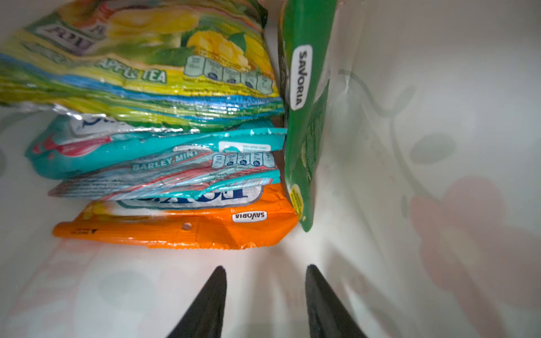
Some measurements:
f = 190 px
After rotating the frame by 180°, which direction from the orange packet near x=243, y=218, right or left, would you look to find the teal packet near x=77, y=147?
Answer:
right
If this photo were flipped left-to-right, on which side would the teal packet near x=77, y=147 appear, right or left?
Answer:
right
If a background remover erased everything farther away than the nearer of the Spring Tea packet near x=308, y=81 and the orange packet near x=243, y=218, would the Spring Tea packet near x=308, y=81 be erased?
Answer:
no
